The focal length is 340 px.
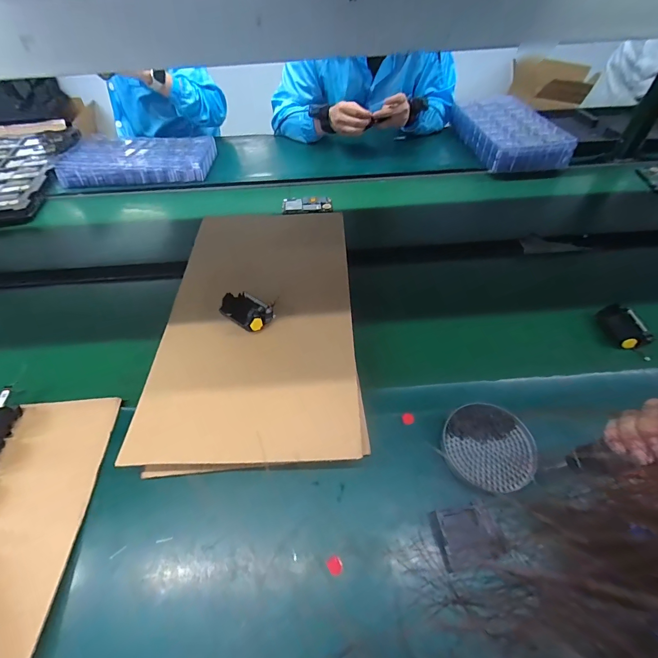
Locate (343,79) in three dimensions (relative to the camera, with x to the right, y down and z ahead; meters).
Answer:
(0.046, -0.791, 1.083)

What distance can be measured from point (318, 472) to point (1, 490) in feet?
1.355

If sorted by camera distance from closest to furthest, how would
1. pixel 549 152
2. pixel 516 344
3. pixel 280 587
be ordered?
pixel 280 587, pixel 516 344, pixel 549 152

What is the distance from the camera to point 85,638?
35.5cm

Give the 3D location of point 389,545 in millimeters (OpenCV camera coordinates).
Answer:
(70, 250, 395)

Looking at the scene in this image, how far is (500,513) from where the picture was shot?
1.293 feet

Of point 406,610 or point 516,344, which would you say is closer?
point 406,610

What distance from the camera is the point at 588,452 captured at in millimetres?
352

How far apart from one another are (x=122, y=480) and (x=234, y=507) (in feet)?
0.517

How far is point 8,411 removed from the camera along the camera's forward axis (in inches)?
19.15

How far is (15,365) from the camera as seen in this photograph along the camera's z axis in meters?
0.573

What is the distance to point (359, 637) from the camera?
1.168 ft

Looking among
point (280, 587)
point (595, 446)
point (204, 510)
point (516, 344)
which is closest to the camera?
point (595, 446)

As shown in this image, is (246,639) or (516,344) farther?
(516,344)

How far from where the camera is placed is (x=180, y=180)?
0.928 meters

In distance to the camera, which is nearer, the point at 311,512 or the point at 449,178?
the point at 311,512

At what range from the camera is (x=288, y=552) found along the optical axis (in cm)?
39.7

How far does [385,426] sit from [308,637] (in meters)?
0.244

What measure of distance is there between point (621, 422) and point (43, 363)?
2.675ft

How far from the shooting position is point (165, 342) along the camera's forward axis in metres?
0.515

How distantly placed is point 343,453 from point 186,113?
111.1 cm

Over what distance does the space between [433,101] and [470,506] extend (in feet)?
3.957

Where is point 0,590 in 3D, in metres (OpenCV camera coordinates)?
(-0.363, 0.289, 0.378)
